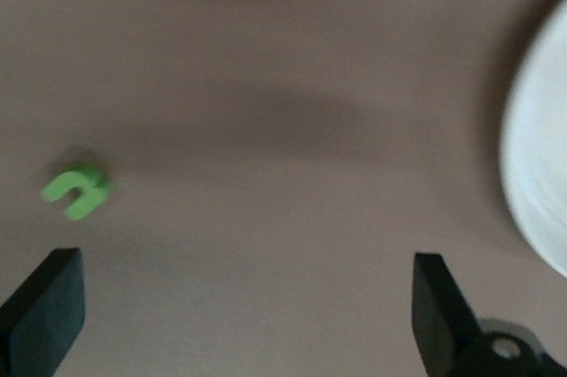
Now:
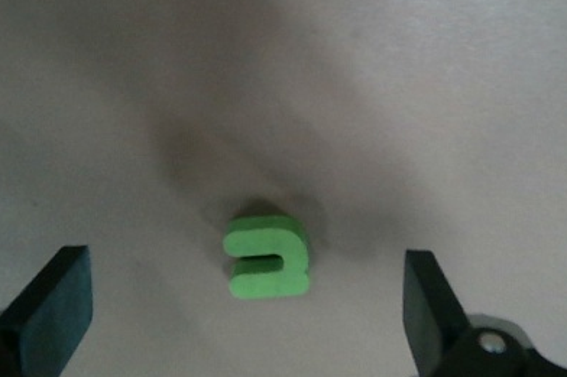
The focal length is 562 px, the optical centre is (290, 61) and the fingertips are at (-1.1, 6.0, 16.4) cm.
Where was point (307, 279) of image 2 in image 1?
[104, 190]
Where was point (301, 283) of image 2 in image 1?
[102, 194]
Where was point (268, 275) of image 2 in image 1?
[80, 199]
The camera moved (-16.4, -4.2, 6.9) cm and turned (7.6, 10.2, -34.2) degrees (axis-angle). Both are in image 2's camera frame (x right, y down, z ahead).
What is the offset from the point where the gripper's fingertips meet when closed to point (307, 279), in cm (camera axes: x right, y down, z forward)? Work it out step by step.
Match in image 1: (104, 190)
Lens distortion: small
With the camera's turn undone = (104, 190) rotated by (-7.6, -10.2, 34.2) degrees = (-87, 106)
Disparity in x = -87 - 307 = -394 px
Pixels from centre = -87 - 290 = -377 px
Depth = (focal length · move right - pixels from centre · move ahead) / disparity = (562 · (-16.4) - (-377) · 6.9) / (-394) = (-9216.8 - (-2601.3)) / (-394) = -6615.5 / (-394) = 16.8 cm
Right of the camera = (x - centre x) · depth / focal length = (307 - 290) · 16.8 / 562 = 0.5 cm
Down from the camera = (y - centre y) · depth / focal length = (279 - 61) · 16.8 / 562 = 6.5 cm
Offset = (right, down, depth) - fingertips = (0.5, 6.5, 16.8) - (-1.1, 6.0, 16.4) = (1.6, 0.5, 0.4) cm
Would the fingertips close on that exact spot? yes
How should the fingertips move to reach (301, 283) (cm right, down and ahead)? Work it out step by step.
Match in image 1: (102, 194)
Lens distortion: small
With the camera's turn undone = (102, 194) rotated by (-7.6, -10.2, 34.2) degrees = (-92, 109)
Disparity in x = -92 - 301 = -393 px
Pixels from centre = -92 - 290 = -382 px
Depth = (focal length · move right - pixels from centre · move ahead) / disparity = (562 · (-16.4) - (-382) · 6.9) / (-393) = (-9216.8 - (-2635.8)) / (-393) = -6581 / (-393) = 16.7 cm
Right of the camera = (x - centre x) · depth / focal length = (301 - 290) · 16.7 / 562 = 0.3 cm
Down from the camera = (y - centre y) · depth / focal length = (283 - 61) · 16.7 / 562 = 6.6 cm
Offset = (right, down, depth) - fingertips = (0.3, 6.6, 16.7) - (-1.1, 6.0, 16.4) = (1.4, 0.6, 0.3) cm
Would the fingertips close on that exact spot? yes
